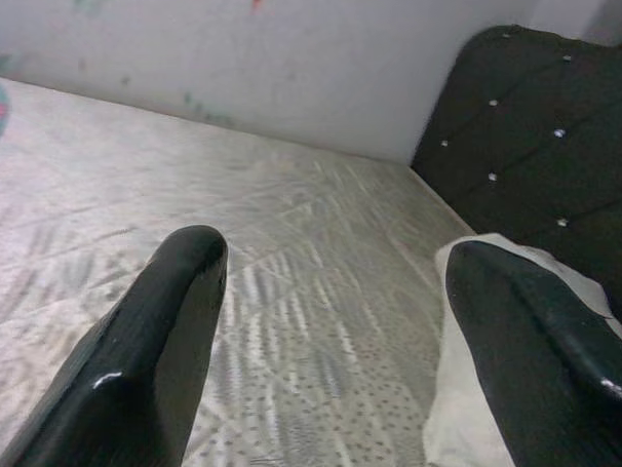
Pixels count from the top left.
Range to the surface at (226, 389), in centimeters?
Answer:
Approx. 52.4 centimeters
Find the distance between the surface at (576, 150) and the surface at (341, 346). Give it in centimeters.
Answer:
Approx. 75.1 centimeters
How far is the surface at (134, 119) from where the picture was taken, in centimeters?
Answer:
Approx. 113.7 centimeters
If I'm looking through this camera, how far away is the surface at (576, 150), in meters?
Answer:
Approx. 0.969 meters
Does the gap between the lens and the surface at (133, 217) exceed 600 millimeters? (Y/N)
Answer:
Y
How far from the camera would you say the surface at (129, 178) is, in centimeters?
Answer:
Approx. 87.6 centimeters
